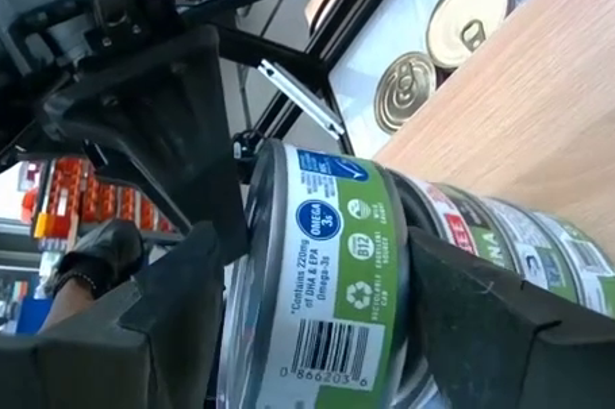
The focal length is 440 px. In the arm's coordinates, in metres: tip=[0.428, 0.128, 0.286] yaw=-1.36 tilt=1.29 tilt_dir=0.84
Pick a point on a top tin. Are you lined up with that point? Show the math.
Top tin: at (337, 266)
Where the gripper would land if it went straight down: (586, 291)
Offset right in the image ~ 0.010 m (as if seen from straight overhead; perspective puts the point's pixel left of the landing spot)
Offset up in the image ~ -0.009 m (as if seen from straight overhead; perspective puts the point's pixel above the landing spot)
Image right, in the arm's axes = (cos(yaw), sin(yaw)) = (cos(-1.36), sin(-1.36)) = (0.209, -0.978)
Image up, in the arm's axes = (-sin(yaw), cos(yaw)) = (0.978, 0.209)
Move = offset right * image right + offset up * image up = 0.010 * (0.209, -0.978) + (-0.009) * (0.978, 0.209) = (-0.007, -0.012) m
Goal = tip + move = (0.428, 0.128) + (-0.007, -0.012) = (0.421, 0.116) m
Length of the move = sqrt((-0.007)**2 + (-0.012)**2) = 0.014 m
Lined up (within 0.02 m)? 0.014 < 0.02, so yes
